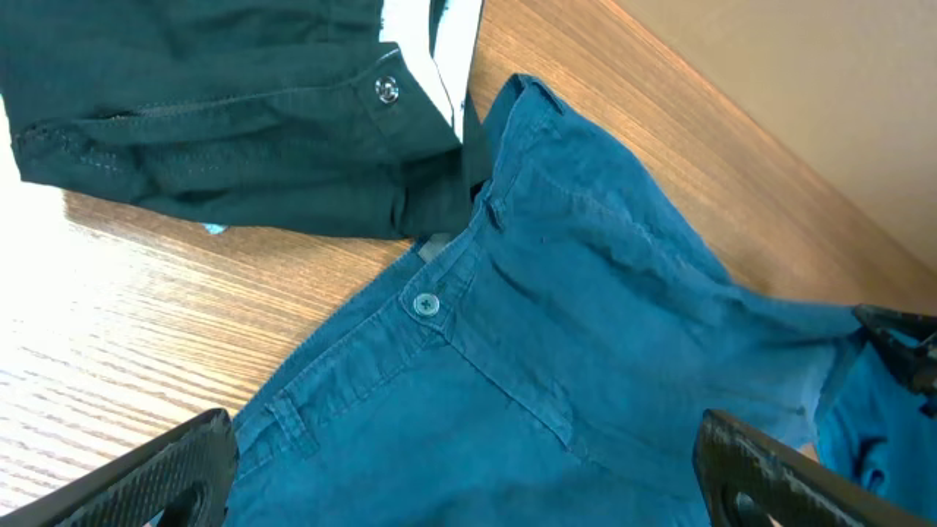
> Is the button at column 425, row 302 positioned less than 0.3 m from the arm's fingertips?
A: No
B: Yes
B: Yes
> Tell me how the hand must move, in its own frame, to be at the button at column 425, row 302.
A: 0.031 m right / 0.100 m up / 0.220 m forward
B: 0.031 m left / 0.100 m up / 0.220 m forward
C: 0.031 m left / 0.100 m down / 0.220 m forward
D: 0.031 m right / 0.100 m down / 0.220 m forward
C: 0.031 m left / 0.100 m down / 0.220 m forward
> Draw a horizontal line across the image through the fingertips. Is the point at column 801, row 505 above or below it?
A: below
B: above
A: below
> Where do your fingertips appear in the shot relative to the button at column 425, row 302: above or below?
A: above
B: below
B: below
